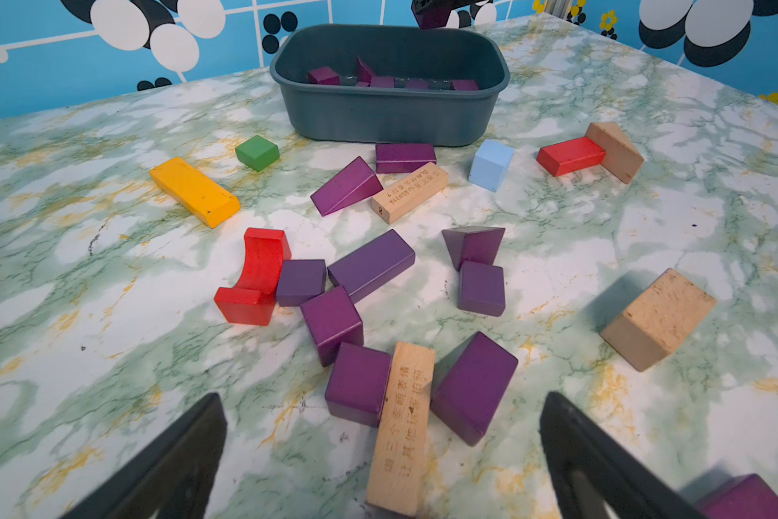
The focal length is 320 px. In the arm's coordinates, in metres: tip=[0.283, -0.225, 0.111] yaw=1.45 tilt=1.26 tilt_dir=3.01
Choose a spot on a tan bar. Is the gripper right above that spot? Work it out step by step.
Tan bar: pixel (402, 430)
Where the gripper would land: (372, 473)
Error right in the image ≈ 0.016 m
Error up in the image ≈ 0.018 m
Image right, in the arm's axes = (cos(yaw), sin(yaw)) = (cos(1.45), sin(1.45)) = (0.121, 0.993)
Image up, in the arm's axes = (-sin(yaw), cos(yaw)) = (-0.993, 0.121)
Move = error right * image right + error up * image up = 0.016 * (0.121, 0.993) + 0.018 * (-0.993, 0.121) = (-0.016, 0.018) m
New position = tip + move = (0.283, -0.225) + (-0.016, 0.018) = (0.267, -0.207) m
Distance to move = sqrt((-0.016)^2 + 0.018^2) = 0.024 m
Lined up (within 0.02 m)? 0.024 >= 0.02, so no
